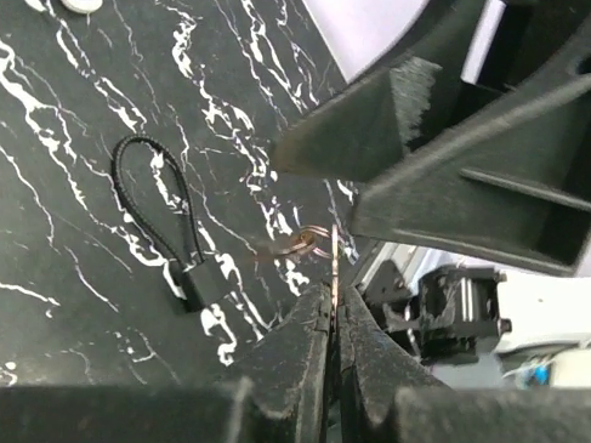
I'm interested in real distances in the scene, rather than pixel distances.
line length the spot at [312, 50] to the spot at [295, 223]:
0.237 meters
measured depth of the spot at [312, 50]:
0.634 meters
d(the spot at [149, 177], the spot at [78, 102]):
0.071 meters
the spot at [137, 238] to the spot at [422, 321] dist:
0.259 meters
